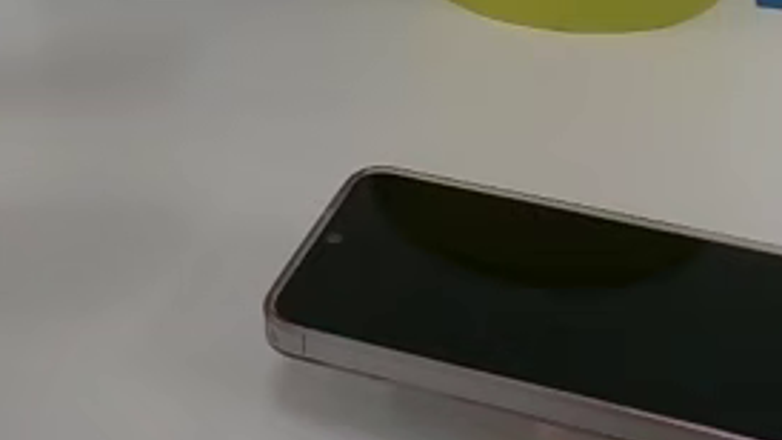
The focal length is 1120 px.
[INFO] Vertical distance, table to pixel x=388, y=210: 3.8 centimeters
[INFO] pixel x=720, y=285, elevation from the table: 3.8 centimeters
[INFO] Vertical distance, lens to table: 21.9 centimeters
